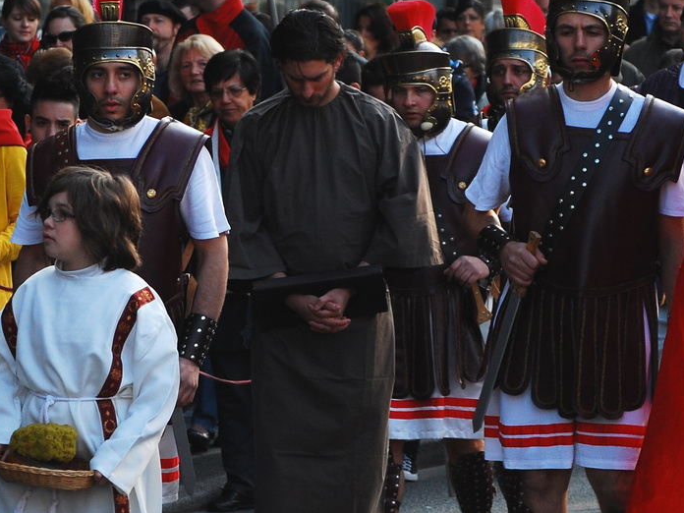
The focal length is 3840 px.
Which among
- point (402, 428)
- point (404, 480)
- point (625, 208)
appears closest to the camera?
point (625, 208)

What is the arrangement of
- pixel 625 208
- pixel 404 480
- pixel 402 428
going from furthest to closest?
pixel 404 480 → pixel 402 428 → pixel 625 208

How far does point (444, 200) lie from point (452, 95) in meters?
0.63

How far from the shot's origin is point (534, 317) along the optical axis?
11.8 m

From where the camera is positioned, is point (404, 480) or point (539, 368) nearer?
point (539, 368)

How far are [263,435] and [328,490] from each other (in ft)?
1.01

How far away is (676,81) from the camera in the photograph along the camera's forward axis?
18115 millimetres

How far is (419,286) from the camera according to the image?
46.8 feet

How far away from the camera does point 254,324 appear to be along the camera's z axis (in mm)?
13092

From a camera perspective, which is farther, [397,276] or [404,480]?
[404,480]

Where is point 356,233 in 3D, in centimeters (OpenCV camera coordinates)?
(5, -8, 1290)

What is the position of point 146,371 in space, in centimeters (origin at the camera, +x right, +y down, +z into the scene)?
(-53, 32, 1047)

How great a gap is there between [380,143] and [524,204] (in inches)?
47.3

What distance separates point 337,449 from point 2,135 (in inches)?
94.3

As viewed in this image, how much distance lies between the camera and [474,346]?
14.4 metres

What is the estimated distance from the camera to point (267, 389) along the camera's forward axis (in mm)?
12977

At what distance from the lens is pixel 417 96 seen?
14457 millimetres

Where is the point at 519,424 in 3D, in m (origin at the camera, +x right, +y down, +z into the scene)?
(0.54, 0.51, 11.72)

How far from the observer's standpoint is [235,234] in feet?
42.5

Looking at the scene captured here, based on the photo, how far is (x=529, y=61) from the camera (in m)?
16.4

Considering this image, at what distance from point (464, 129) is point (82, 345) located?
15.4 feet

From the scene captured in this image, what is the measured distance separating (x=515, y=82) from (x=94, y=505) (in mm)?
6331

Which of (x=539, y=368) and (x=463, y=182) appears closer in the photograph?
(x=539, y=368)
